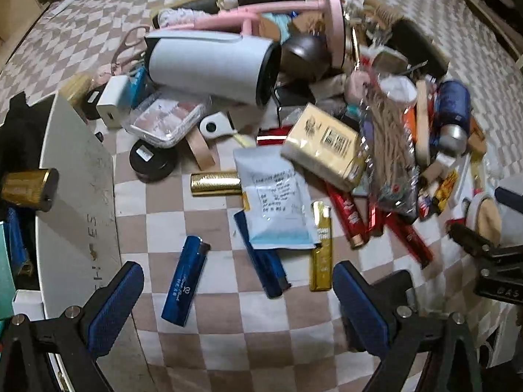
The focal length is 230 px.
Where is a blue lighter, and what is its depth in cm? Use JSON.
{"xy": [186, 279], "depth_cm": 17.9}
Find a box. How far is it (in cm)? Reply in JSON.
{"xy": [72, 211], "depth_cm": 13.1}
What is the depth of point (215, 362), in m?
0.163
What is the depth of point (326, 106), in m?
0.218
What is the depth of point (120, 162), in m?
0.226
